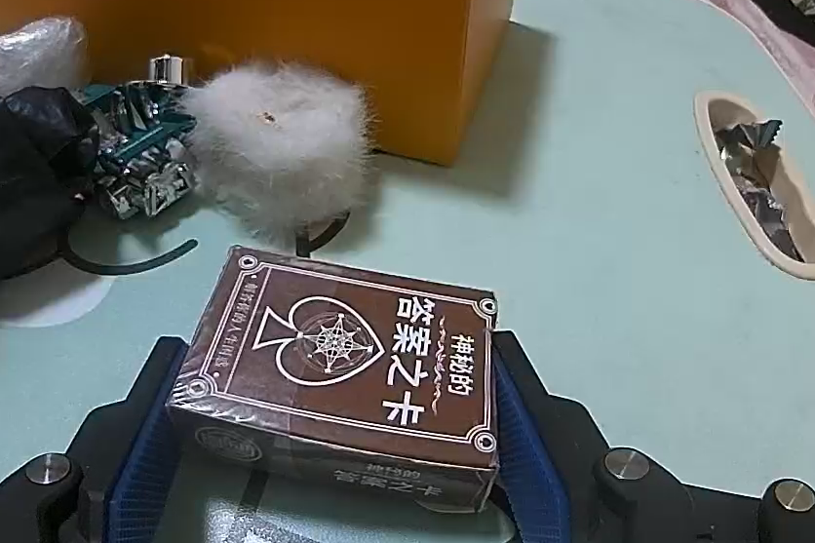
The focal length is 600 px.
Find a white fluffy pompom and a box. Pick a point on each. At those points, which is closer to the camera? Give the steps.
White fluffy pompom: at (278, 142), depth ≈ 14.8 cm
Box: at (316, 370), depth ≈ 10.0 cm
Compare the depths: 10.0 < 14.8
Answer: box
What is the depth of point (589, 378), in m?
0.123
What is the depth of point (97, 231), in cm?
16.3
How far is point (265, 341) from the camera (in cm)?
10.4
